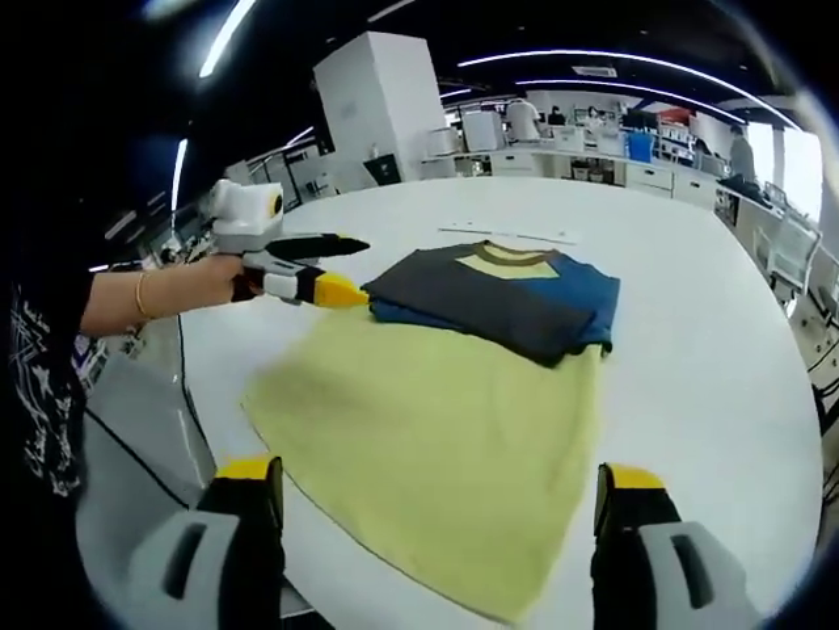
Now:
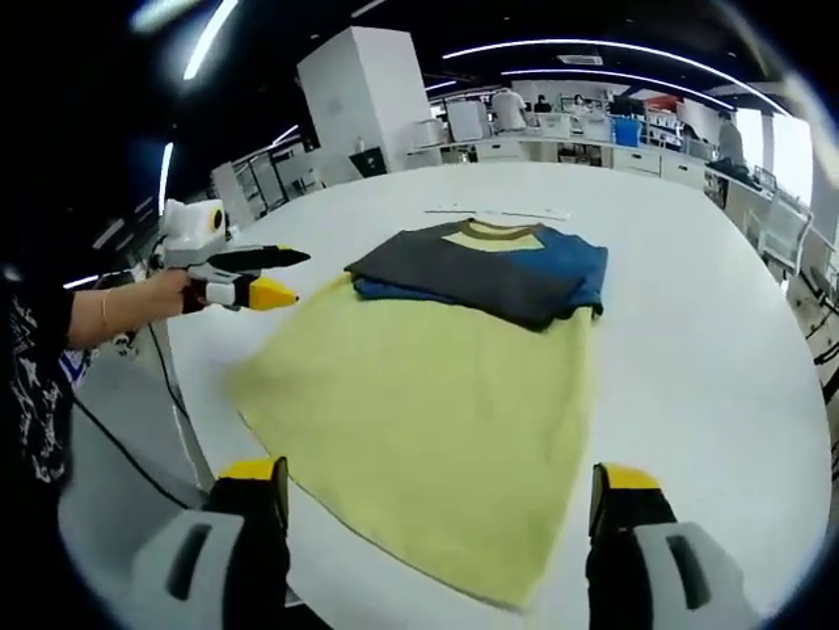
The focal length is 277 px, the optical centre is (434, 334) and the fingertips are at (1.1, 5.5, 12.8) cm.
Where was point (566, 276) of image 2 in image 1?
[579, 308]
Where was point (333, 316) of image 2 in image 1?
[348, 337]
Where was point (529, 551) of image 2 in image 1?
[528, 572]
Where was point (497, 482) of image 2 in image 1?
[503, 509]
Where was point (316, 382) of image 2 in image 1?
[331, 401]
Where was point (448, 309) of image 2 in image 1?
[463, 338]
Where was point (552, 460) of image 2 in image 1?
[555, 490]
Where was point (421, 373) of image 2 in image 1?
[435, 403]
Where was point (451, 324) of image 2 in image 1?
[465, 354]
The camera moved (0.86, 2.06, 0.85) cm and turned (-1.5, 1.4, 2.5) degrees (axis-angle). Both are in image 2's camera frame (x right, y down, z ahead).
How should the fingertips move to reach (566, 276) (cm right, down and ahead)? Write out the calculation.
Match in image 1: (579, 308)
Lens distortion: too large to triangulate
Depth by eye ≈ 27.1 cm
Right of the camera ≈ 14.4 cm
Down from the camera ≈ -6.4 cm
Offset = (right, down, depth) − fingertips = (14.4, -6.4, 27.1) − (1.1, 5.5, 12.8) = (13.3, -11.9, 14.3) cm
Is that point where the fingertips would close? no
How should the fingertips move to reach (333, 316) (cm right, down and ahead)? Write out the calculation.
Match in image 1: (348, 337)
Lens distortion: small
With the camera's turn undone = (348, 337) rotated by (1.5, -1.4, -2.5) degrees = (341, 334)
Parallax in y = 334 − 316 = 18 px
Pixels from centre = 334 − 334 = 0 px
Depth = (focal length × move down − pixels from centre × move ahead) / parallax = (277 × 2.06 − 0 × 0.85) / 18 = (570.62 − 0) / 18 = 570.62 / 18 = 31.7 cm
Right of the camera ≈ -12.1 cm
Down from the camera ≈ -2.2 cm
Offset = (right, down, depth) − fingertips = (-12.1, -2.2, 31.7) − (1.1, 5.5, 12.8) = (-13.2, -7.7, 18.9) cm
Is that point where the fingertips would close? no
